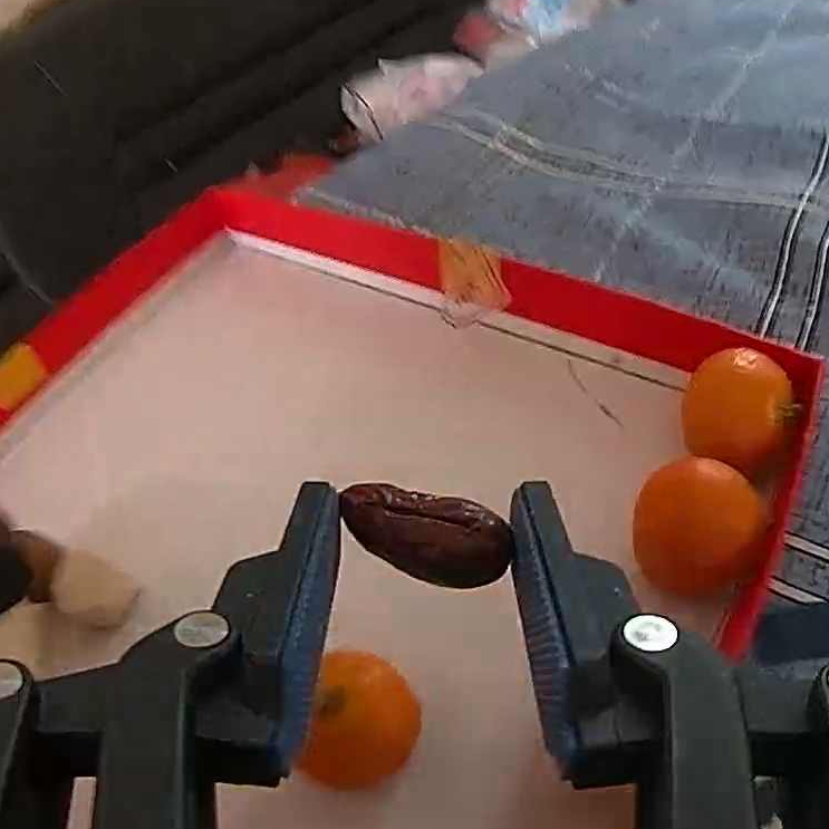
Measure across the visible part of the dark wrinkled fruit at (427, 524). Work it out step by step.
Actual size ≈ 1.4 cm
Edge pixels: (417, 577), (433, 495)
Apparent size = √((433 - 417)² + (577 - 495)²) = 84 px
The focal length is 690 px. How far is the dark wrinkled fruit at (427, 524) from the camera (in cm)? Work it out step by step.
Depth = focal length · actual size / apparent size = 690 · 1.4 / 84 = 11.5 cm
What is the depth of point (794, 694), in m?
0.07
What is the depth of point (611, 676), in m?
0.07
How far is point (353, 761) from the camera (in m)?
0.12
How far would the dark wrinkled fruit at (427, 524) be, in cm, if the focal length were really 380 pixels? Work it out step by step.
Depth = focal length · actual size / apparent size = 380 · 1.4 / 84 = 6.3 cm
